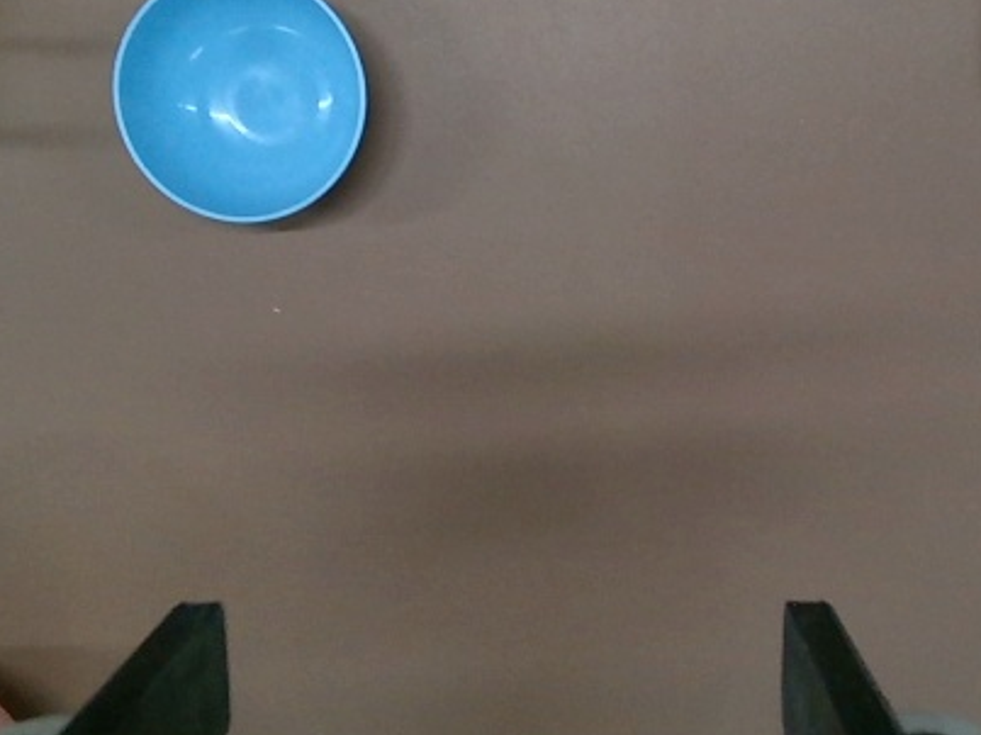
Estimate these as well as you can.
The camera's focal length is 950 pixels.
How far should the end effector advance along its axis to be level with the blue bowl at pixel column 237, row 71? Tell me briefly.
Close to 377 millimeters.
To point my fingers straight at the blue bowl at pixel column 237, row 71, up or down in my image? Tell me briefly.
Nudge it up.
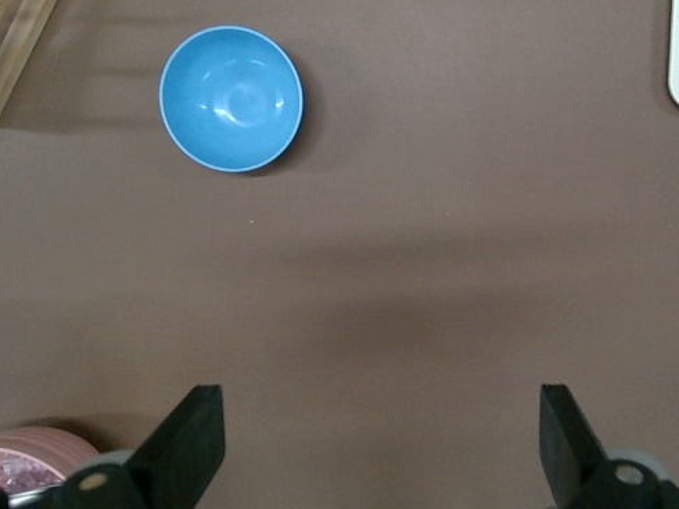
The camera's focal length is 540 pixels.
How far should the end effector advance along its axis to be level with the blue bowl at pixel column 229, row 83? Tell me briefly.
Close to 377 millimeters.
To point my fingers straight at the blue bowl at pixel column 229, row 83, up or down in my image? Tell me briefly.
Nudge it up.
